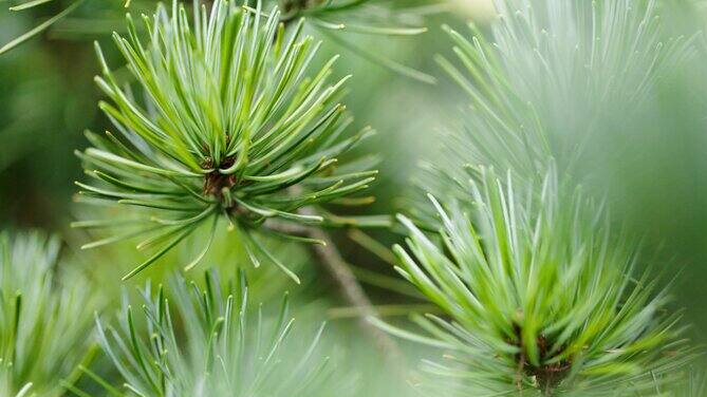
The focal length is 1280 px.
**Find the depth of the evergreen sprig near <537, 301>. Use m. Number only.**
0.335

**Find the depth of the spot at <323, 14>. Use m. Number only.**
0.441

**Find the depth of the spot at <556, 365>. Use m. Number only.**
0.351

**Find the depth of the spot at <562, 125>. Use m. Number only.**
0.368

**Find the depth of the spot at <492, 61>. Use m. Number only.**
0.381

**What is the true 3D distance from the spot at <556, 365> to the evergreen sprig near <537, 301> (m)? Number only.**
0.025

